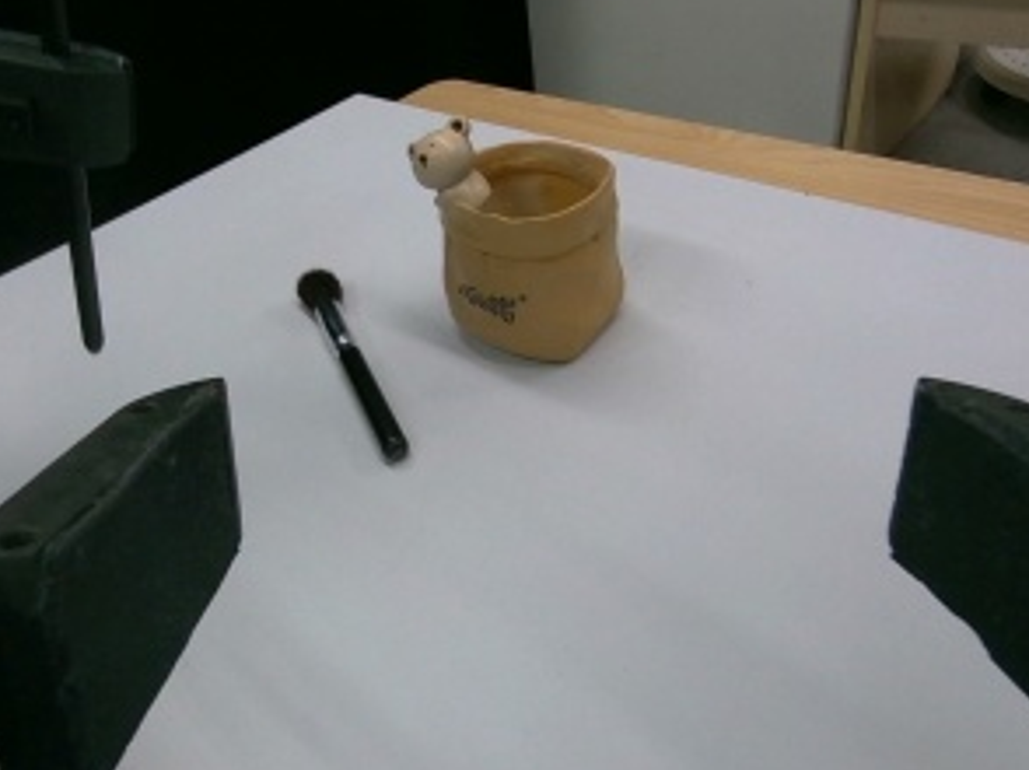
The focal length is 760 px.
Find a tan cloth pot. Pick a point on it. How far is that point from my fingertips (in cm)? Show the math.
Where the fingertips would meet: pixel (555, 407), depth ≈ 11.2 cm
Tan cloth pot: pixel (537, 271), depth ≈ 31.5 cm
Forward = object depth − fingertip depth = 31.5 − 11.2 = 20.3 cm
Right of the fingertips ≈ 0.9 cm
Down from the fingertips ≈ -4.4 cm
Straight-line distance = √(forward² + right² + down²) = √(20.3² + 0.9² + (-4.4)²) = 20.8 cm
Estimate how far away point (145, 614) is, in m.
0.072
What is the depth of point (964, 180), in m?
0.449
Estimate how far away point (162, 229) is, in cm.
52.4
